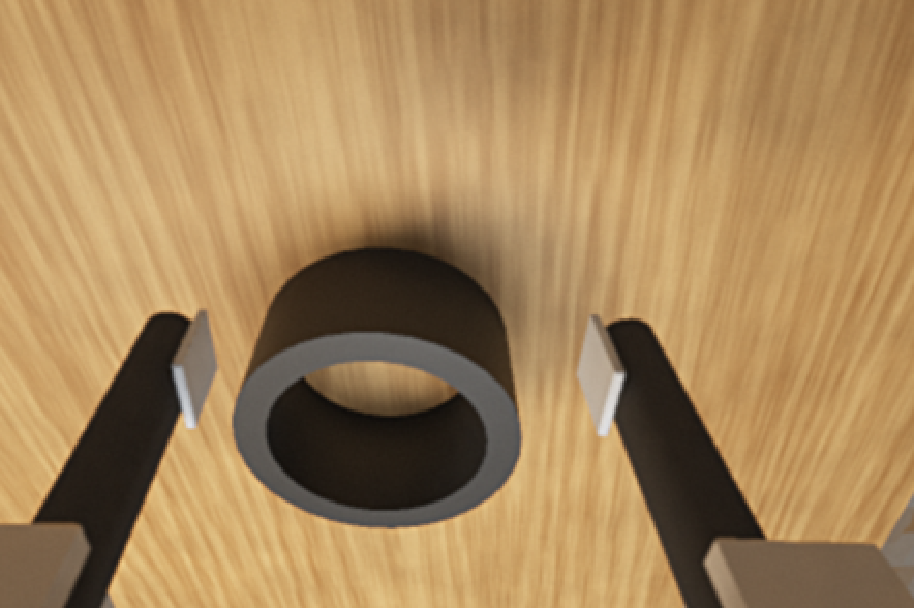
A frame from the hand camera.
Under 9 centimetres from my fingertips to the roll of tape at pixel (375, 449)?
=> No.
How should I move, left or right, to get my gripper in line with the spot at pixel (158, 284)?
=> Left.
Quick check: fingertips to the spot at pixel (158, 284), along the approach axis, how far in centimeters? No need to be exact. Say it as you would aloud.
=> Eight centimetres.
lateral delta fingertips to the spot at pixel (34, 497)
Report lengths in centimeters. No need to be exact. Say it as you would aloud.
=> Left by nineteen centimetres.
